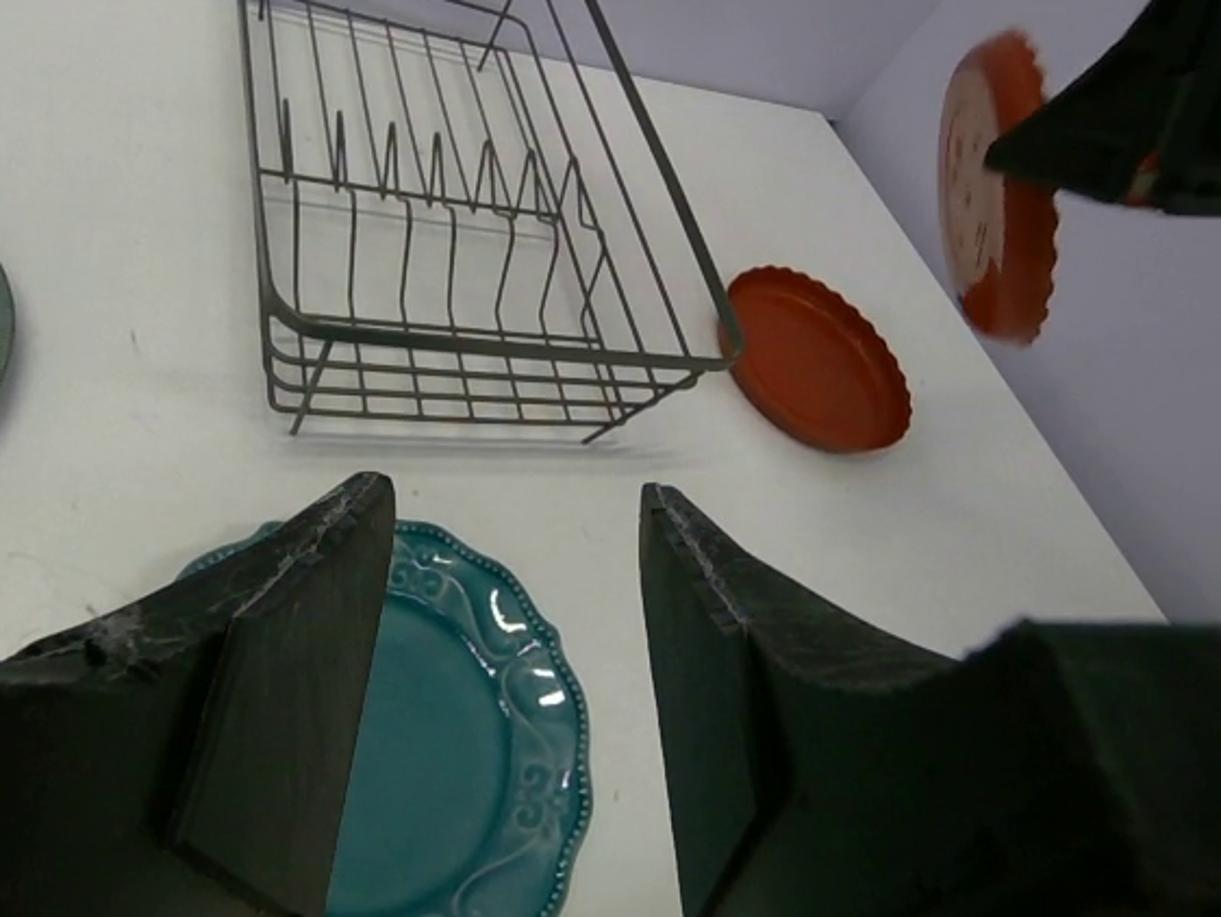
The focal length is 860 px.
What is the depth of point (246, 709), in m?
0.082
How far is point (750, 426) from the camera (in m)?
0.591
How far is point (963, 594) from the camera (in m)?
0.589
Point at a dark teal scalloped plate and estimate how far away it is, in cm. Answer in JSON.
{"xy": [466, 818], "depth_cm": 36.3}
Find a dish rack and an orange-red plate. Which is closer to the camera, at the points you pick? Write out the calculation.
Dish rack: pixel (481, 244), depth: about 57.7 cm
Orange-red plate: pixel (817, 368), depth: about 66.1 cm
Compare the depths: 57.7 < 66.1
Closer to the camera: dish rack
